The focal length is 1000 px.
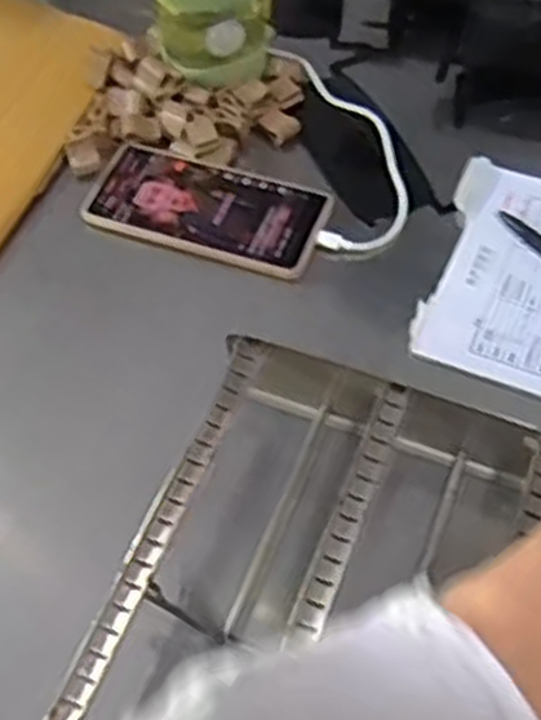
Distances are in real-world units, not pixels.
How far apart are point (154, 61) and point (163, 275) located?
0.546ft

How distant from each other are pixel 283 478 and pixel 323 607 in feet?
0.41

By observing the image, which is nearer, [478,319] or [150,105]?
[478,319]

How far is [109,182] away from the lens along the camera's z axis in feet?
2.33

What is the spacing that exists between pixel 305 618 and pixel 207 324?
0.28 metres

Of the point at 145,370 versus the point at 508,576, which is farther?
the point at 145,370

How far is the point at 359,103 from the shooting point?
0.73 metres

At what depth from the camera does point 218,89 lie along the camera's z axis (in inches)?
29.04

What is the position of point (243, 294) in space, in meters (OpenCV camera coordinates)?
(-0.019, -0.047, 0.711)

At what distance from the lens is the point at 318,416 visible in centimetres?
60.1

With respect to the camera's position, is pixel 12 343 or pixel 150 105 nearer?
pixel 12 343

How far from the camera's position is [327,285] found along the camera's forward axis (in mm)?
709

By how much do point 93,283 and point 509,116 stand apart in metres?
0.34

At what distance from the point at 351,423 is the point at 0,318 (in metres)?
0.25

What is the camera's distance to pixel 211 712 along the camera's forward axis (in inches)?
8.87

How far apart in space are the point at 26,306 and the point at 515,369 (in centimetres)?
32.7

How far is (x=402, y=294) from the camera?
70.8 cm

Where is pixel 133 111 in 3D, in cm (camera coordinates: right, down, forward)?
(-10.1, -18.4, 73.7)

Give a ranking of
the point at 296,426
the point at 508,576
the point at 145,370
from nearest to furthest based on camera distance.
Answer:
the point at 508,576 < the point at 296,426 < the point at 145,370

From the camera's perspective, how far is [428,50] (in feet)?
2.73

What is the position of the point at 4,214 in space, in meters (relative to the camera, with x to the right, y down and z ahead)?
(-0.187, -0.102, 0.703)

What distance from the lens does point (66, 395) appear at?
0.66m

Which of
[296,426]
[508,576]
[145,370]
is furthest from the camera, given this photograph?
[145,370]
